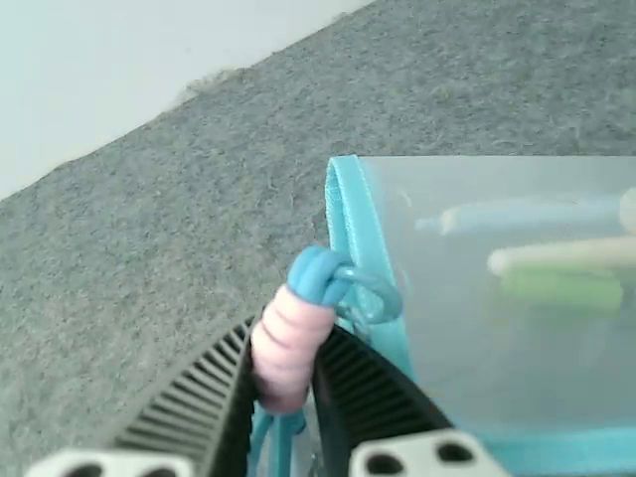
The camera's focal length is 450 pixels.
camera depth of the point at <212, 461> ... 2.9 in.
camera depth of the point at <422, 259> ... 8.4 in.
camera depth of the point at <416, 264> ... 8.4 in.
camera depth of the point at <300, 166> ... 11.4 in.
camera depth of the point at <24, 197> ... 14.4 in.
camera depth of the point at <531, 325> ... 7.4 in.
